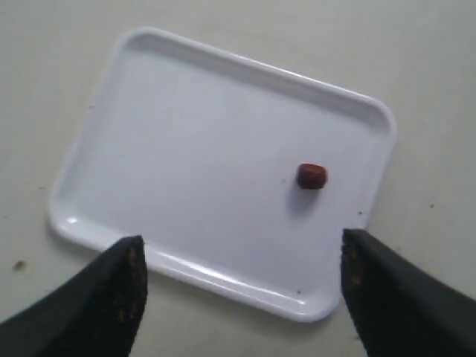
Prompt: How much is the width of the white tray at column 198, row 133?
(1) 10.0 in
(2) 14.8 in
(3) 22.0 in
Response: 1

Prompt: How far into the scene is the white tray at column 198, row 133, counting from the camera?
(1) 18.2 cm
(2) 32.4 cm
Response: 2

